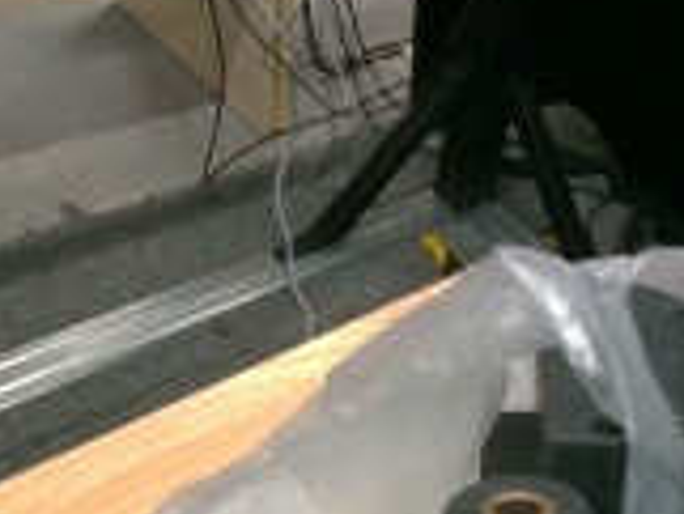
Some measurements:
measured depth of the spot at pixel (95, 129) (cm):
174
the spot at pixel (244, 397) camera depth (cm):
54
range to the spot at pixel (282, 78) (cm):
169
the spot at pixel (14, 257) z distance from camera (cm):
148
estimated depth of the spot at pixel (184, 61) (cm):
191
